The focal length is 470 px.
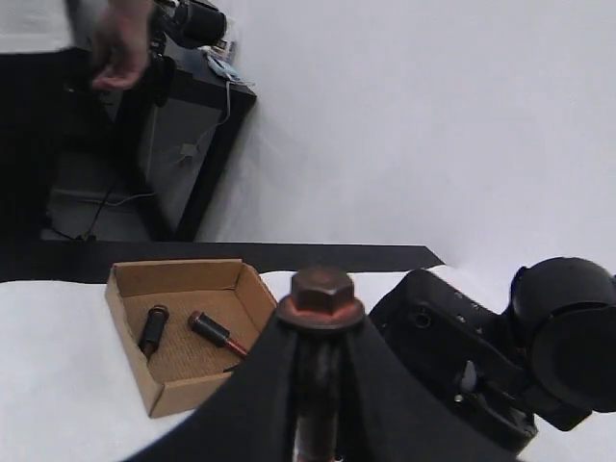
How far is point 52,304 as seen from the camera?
450mm

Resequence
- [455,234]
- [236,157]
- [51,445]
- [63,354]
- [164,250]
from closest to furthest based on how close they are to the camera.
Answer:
[51,445] < [63,354] < [164,250] < [455,234] < [236,157]

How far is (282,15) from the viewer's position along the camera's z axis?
1273mm

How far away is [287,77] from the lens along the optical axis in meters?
1.242

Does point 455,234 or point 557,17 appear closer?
point 557,17

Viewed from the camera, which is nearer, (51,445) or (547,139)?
(51,445)

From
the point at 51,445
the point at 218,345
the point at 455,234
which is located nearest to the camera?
the point at 51,445

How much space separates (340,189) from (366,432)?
1007mm

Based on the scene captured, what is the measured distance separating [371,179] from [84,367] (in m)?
0.700

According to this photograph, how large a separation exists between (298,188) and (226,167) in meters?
0.381

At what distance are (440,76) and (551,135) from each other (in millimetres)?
236

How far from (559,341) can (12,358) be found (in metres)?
0.395

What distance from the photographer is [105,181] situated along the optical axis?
1.936m

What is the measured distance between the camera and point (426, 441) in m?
0.065

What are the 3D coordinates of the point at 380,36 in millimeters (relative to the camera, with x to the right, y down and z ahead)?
(148, -359, 982)

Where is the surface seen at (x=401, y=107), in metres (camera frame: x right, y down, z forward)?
(0.182, -0.202, 0.932)

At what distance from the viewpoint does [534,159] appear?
73.0 centimetres

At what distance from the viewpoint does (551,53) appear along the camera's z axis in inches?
27.99

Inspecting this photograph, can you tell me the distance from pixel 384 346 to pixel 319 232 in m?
1.032

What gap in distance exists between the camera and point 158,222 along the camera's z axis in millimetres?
1734

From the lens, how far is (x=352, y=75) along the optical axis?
1.042 m

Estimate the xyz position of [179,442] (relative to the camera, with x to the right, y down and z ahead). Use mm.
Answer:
(-17, 31, 64)

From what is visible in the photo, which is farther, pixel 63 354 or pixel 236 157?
pixel 236 157
